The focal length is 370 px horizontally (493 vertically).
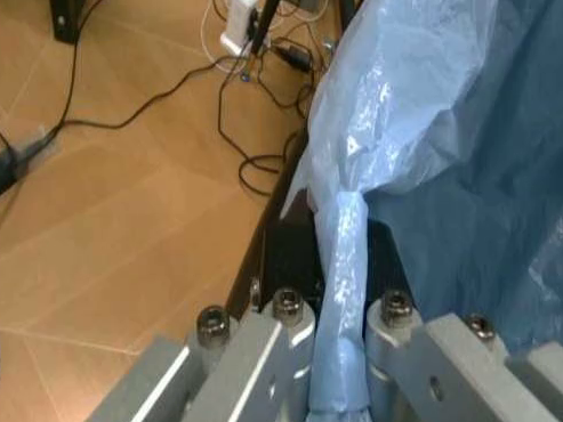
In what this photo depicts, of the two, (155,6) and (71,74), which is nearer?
(71,74)

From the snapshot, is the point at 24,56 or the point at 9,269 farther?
the point at 24,56

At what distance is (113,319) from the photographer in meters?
0.796

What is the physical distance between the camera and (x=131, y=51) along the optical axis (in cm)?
114.9

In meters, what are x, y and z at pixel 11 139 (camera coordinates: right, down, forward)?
(-0.646, -0.129, 0.902)

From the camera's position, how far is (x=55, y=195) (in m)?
0.875

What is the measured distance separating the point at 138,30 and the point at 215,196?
0.530m

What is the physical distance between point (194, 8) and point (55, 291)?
88.9cm

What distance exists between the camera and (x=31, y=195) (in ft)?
2.812

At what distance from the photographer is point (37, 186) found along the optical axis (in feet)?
2.857

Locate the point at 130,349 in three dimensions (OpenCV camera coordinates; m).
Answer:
(-0.312, 0.217, 0.777)

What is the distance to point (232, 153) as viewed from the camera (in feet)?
3.605

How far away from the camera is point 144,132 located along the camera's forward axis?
1.032 metres

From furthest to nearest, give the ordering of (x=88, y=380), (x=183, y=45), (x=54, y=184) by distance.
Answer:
1. (x=183, y=45)
2. (x=54, y=184)
3. (x=88, y=380)

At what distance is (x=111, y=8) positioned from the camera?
1.204 m

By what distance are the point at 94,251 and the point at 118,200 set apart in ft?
0.384

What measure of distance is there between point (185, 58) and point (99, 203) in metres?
0.491

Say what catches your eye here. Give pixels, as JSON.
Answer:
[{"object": "light-blue bag", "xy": [476, 106]}]
